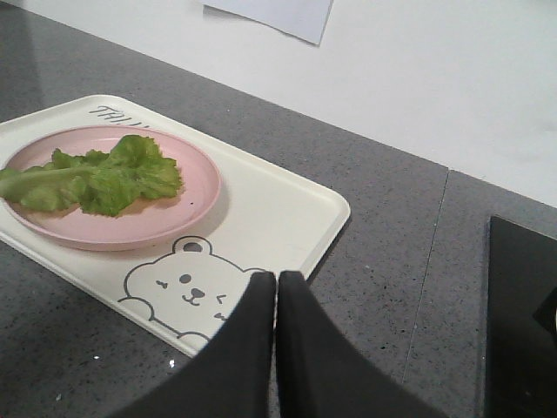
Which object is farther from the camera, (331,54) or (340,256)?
(331,54)

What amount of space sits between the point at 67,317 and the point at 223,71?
0.53 metres

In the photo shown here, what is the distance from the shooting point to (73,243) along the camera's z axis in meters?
0.34

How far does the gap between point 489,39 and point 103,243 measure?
52.7cm

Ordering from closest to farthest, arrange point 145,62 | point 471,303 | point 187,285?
1. point 187,285
2. point 471,303
3. point 145,62

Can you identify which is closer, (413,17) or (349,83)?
(413,17)

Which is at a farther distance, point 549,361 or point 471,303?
point 471,303

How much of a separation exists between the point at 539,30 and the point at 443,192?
9.05 inches

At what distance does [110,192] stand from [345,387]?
381 millimetres

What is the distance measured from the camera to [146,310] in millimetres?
333

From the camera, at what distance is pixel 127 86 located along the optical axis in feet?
2.18

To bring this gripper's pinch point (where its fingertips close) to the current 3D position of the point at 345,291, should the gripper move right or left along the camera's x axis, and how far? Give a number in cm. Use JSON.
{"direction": "right", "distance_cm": 6.4}

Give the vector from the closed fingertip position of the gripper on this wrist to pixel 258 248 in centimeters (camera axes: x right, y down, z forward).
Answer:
(-1.8, 2.3, 29.7)

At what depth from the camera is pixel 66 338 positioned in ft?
0.99

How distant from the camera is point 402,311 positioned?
0.39m

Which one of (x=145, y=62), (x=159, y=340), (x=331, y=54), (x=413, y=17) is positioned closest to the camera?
(x=159, y=340)

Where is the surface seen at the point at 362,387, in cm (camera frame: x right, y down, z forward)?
(1.3, 2.9, 6.5)

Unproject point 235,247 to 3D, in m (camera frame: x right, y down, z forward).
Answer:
(-0.039, 0.052, 0.411)

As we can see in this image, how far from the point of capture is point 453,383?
342mm

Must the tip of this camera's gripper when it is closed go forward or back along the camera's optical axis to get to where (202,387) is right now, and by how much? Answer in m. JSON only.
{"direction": "back", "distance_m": 0.056}

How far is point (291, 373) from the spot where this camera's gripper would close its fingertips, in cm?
4.3

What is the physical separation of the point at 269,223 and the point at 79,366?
222 millimetres

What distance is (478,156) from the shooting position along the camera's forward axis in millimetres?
637

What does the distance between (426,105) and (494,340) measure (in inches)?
14.22

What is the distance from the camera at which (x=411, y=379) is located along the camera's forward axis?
0.34 metres

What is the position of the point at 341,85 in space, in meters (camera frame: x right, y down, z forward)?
(0.101, -0.169, 0.670)

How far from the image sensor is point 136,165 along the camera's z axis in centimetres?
45.7
